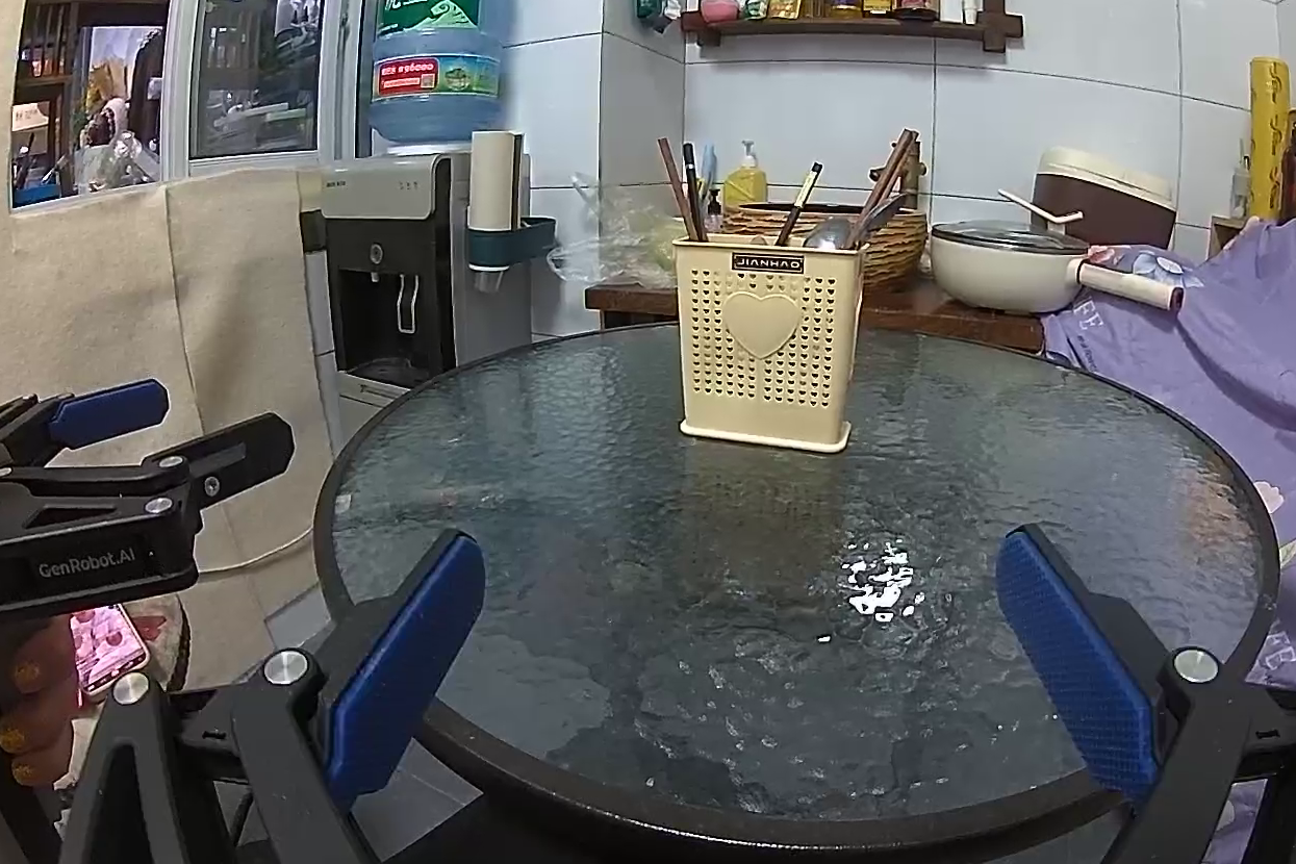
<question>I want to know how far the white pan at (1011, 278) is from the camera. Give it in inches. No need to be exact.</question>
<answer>about 37 in</answer>
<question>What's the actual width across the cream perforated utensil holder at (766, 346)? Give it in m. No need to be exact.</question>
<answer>about 0.13 m</answer>
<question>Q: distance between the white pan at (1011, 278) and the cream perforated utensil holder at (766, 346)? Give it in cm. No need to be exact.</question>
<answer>about 62 cm</answer>
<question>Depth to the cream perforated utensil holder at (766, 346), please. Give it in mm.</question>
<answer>about 478 mm</answer>
